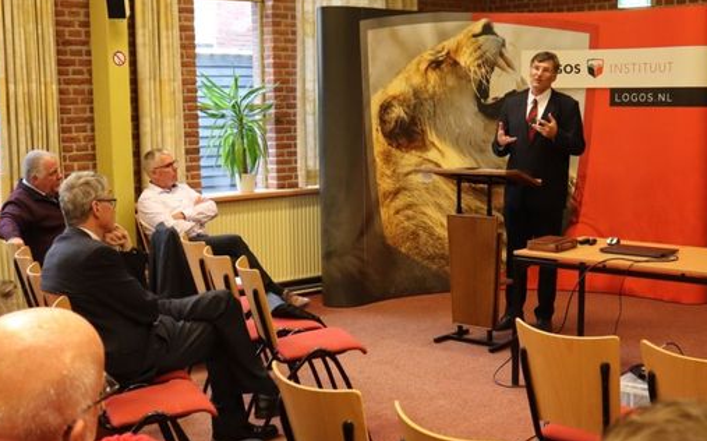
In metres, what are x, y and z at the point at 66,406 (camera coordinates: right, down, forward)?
(-0.46, 0.30, 1.57)

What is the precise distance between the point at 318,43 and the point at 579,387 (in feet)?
15.4

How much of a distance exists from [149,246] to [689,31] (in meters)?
4.29

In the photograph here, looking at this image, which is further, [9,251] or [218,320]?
[9,251]

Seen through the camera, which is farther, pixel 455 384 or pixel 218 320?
pixel 455 384

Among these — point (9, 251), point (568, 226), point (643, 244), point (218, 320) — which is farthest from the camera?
point (568, 226)

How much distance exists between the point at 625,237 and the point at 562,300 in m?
0.73

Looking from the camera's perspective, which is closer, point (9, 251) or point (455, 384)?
point (455, 384)

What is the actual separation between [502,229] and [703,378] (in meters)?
3.07

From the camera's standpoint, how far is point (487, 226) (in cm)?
595

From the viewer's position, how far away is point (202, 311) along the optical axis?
4297 mm

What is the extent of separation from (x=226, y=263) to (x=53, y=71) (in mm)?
2709

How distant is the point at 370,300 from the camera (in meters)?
7.49

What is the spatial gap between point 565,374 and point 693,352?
3.08m

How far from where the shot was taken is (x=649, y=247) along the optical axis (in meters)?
5.03

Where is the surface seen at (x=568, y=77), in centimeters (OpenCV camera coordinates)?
(178, -118, 778)

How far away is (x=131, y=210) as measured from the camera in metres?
7.10

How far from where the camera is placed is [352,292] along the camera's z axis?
7.41 m

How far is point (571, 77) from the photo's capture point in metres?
7.77

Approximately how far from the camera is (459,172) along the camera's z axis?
6.14 m

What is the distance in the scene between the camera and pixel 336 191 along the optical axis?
7.40 metres

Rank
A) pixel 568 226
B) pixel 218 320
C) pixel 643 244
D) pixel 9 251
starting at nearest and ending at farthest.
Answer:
pixel 218 320, pixel 643 244, pixel 9 251, pixel 568 226

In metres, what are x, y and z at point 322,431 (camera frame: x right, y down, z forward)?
(-0.08, 0.60, 2.68)
